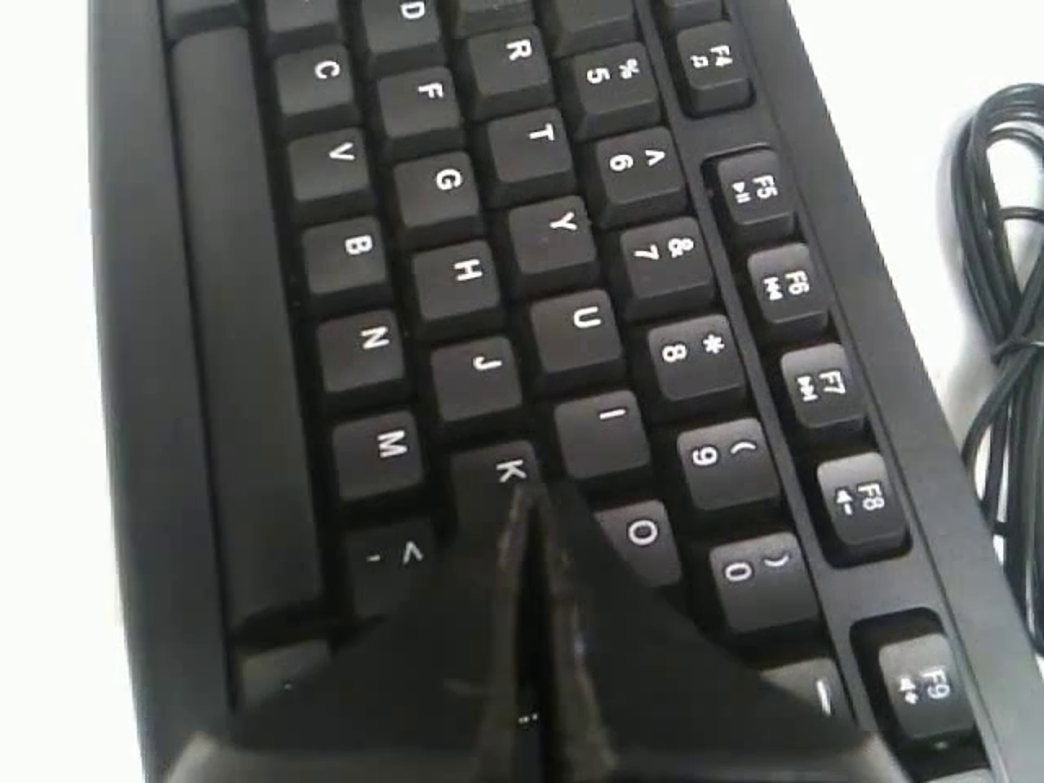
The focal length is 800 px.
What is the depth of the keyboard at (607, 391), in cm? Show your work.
Real span ≈ 14.4 cm
Endpoints: (106, 391), (932, 391)
Apparent span = 932 - 106 = 826 px
Distance from the camera = focal length * real span / apparent span = 800 * 14.4 / 826 = 13.9 cm
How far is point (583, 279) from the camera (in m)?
0.144
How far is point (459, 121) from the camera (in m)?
0.152
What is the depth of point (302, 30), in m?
0.159
